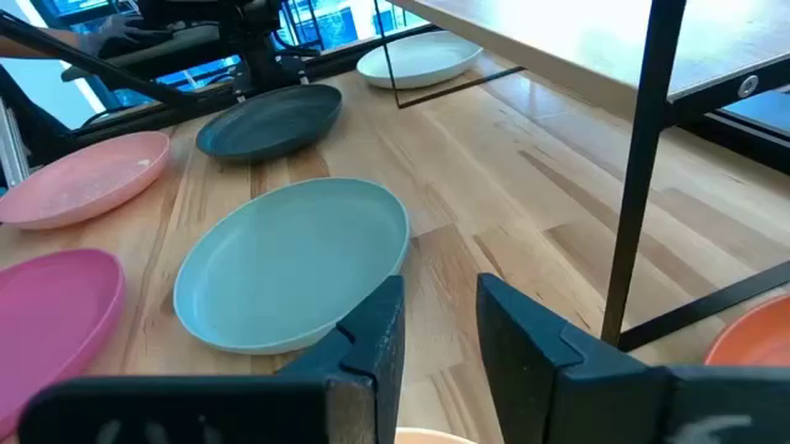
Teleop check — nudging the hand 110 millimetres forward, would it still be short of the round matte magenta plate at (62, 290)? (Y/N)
Y

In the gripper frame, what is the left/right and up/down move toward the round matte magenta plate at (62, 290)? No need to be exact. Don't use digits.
three hundred fourteen millimetres to the left, one hundred twenty-five millimetres down

